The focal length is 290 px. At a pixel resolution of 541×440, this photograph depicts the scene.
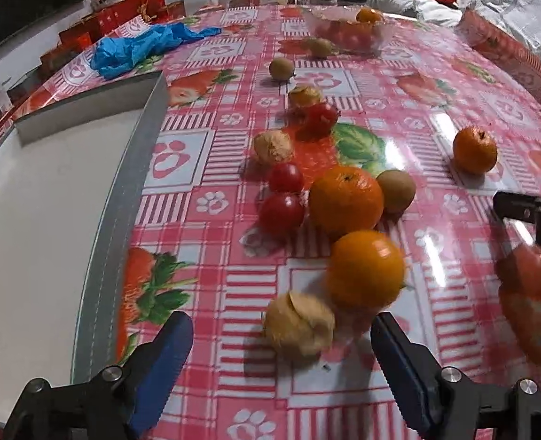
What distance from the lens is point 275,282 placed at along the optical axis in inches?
5.52

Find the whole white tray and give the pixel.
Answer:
(20, 247)

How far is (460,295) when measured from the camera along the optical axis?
12.6 cm

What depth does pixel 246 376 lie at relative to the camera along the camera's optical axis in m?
0.112

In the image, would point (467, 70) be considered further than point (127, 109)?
Yes

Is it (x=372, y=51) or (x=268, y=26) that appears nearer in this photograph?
(x=372, y=51)

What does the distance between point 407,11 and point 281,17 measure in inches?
67.83

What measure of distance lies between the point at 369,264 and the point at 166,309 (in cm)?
9.9

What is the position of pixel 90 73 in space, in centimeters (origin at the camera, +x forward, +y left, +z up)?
(37.1, 30.2, 25.0)

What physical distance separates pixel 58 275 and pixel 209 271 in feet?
0.334

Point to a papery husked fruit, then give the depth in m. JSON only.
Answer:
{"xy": [300, 326], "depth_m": 0.104}

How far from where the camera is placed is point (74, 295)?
0.448 feet

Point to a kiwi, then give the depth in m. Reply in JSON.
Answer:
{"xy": [396, 191], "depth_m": 0.149}

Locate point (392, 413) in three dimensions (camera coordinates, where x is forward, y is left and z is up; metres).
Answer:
(0.095, -0.052, -0.082)

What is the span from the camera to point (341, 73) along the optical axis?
0.286 metres

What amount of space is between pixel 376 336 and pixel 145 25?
751 mm

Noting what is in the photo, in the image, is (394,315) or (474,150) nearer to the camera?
(394,315)

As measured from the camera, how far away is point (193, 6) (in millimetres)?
3246

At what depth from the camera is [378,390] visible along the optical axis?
103 mm

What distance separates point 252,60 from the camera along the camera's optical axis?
0.318m
